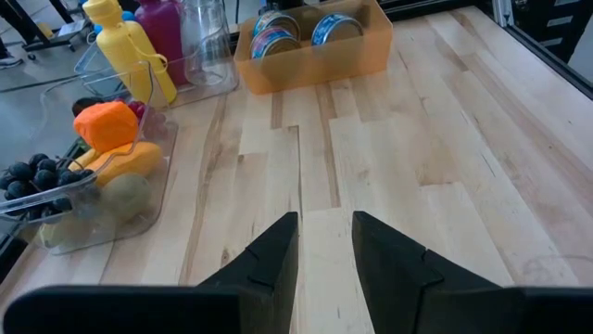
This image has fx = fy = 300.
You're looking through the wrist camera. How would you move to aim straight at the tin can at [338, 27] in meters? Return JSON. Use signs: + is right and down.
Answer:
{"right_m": 0.049, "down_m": -0.105}
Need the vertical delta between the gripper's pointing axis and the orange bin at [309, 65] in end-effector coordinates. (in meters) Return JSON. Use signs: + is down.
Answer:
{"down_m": -0.049}
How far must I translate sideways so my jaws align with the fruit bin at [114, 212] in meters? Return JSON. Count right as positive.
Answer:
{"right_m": -0.220}
